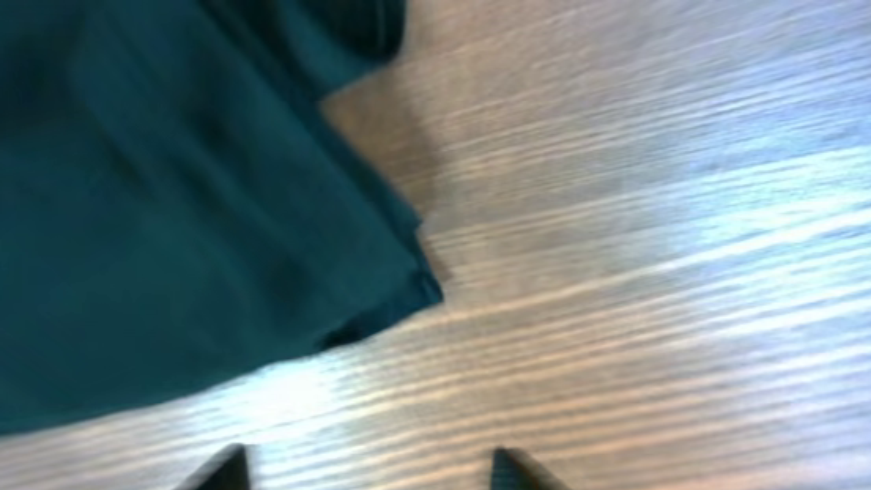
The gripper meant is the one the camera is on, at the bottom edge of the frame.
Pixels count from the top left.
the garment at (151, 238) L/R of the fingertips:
left
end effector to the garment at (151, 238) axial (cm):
7.9
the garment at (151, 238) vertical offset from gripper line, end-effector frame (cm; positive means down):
-1.7
